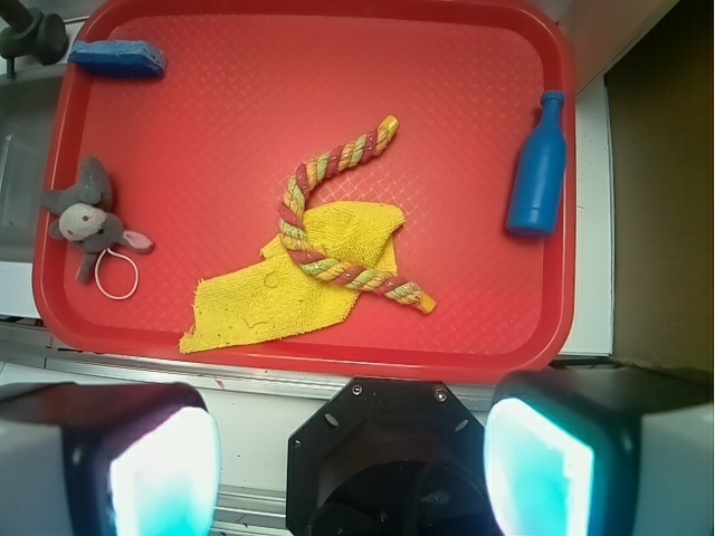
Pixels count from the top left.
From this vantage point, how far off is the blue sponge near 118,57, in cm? 27.9 centimetres
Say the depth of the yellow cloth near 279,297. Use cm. 26.9 centimetres
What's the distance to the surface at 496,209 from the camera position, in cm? 27.9 centimetres
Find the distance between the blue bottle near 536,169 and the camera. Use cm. 25.4 centimetres
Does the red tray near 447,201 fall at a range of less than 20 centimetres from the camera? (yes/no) no
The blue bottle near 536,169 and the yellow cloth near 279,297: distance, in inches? 8.1 inches
